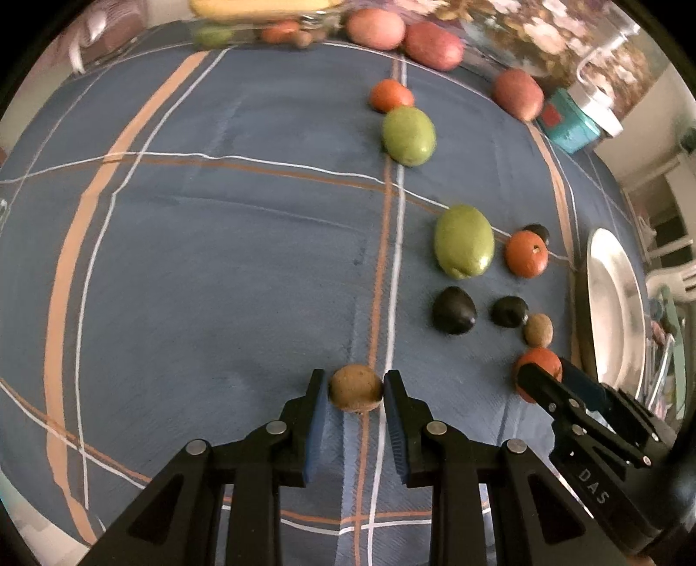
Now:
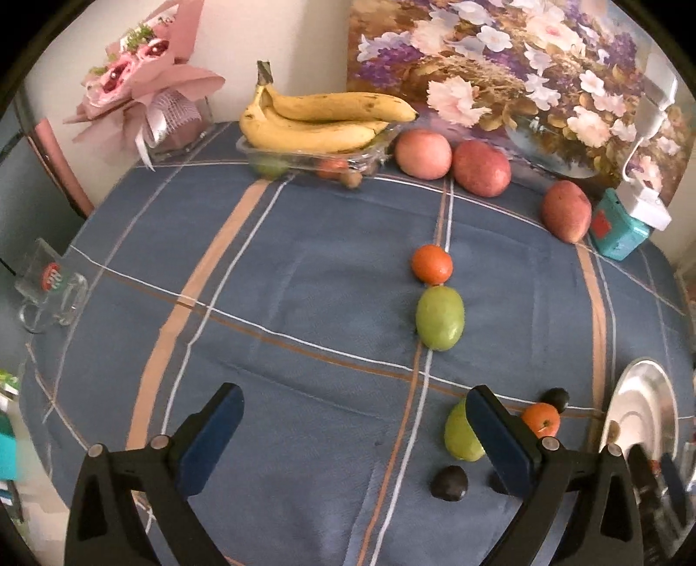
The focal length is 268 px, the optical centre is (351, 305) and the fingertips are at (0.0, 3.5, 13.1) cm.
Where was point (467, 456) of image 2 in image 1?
[471, 265]
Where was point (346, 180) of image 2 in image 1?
[297, 38]
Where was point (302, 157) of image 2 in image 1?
[252, 20]
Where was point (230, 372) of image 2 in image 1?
[163, 205]
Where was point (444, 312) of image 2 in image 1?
[416, 121]
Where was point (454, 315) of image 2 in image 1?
[426, 126]
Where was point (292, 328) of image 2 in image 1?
[239, 149]
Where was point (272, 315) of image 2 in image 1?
[215, 143]
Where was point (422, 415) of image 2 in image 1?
[404, 229]
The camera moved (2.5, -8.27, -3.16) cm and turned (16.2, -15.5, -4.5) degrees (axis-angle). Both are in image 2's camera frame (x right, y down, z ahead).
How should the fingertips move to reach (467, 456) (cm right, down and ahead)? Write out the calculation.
Match in image 1: (471, 265)
Lens distortion: too large to triangulate
Depth by eye ≈ 15.2 cm
Right of the camera ≈ 8.1 cm
Down from the camera ≈ 10.5 cm
Offset = (right, down, depth) - fingertips = (8.1, 10.5, 15.2) - (0.0, 3.5, 13.1) = (8.1, 7.0, 2.1) cm
Between the fingers? no
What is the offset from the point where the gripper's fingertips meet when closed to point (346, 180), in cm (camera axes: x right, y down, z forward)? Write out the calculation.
Match in image 1: (297, 38)
Lens distortion: too large to triangulate
Depth by eye ≈ 28.5 cm
Right of the camera ≈ -0.6 cm
Down from the camera ≈ -14.5 cm
Offset = (right, down, depth) - fingertips = (-0.6, -14.5, 28.5) - (0.0, 3.5, 13.1) = (-0.6, -18.0, 15.4) cm
Between the fingers? no
